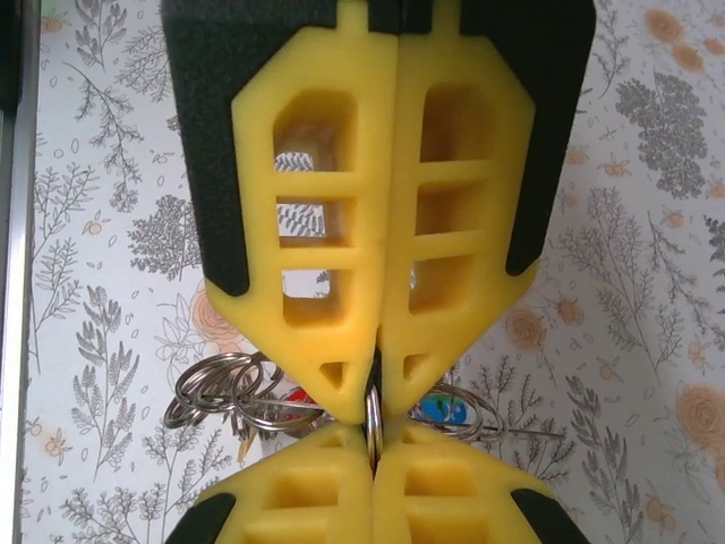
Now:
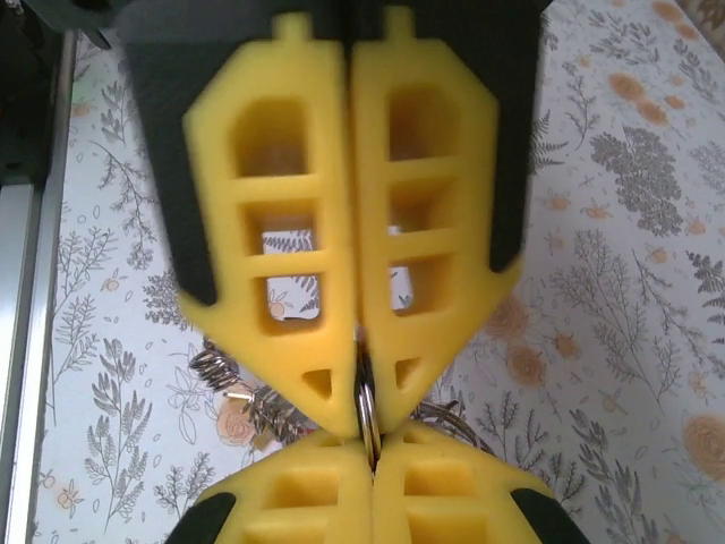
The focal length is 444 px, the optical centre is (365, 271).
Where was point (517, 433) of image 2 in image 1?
[511, 397]
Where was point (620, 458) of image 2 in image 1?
[611, 425]
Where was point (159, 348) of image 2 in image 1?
[145, 297]
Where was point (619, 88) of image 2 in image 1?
[655, 28]
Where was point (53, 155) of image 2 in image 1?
[23, 78]
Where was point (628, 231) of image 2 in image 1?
[645, 191]
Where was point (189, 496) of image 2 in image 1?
[178, 449]
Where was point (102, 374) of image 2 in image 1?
[86, 323]
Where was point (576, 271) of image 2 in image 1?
[586, 232]
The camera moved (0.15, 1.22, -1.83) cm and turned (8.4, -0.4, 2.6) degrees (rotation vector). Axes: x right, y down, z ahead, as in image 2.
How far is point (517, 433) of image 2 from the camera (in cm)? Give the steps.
In image 1: (511, 397)
Lens distortion: small
Without the rotation = (511, 397) rotated by (-8.4, 0.4, -2.6) degrees = (530, 464)
Shift in y = 464 - 433 = 31 px
Pixels from centre = 464 - 271 = 193 px
Depth = (focal length * move down - pixels from centre * move ahead) / shift = (444 * 1.22 - 193 * (-1.83)) / 31 = (541.68 - (-353.19)) / 31 = 894.87 / 31 = 28.9 cm
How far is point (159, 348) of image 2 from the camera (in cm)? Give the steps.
In image 1: (145, 297)
Lens distortion: small
Without the rotation = (145, 297) rotated by (-8.4, 0.4, -2.6) degrees = (147, 373)
Shift in y = 373 - 348 = 25 px
Pixels from centre = 373 - 271 = 102 px
Depth = (focal length * move down - pixels from centre * move ahead) / shift = (444 * 1.22 - 102 * (-1.83)) / 25 = (541.68 - (-186.66)) / 25 = 728.34 / 25 = 29.1 cm
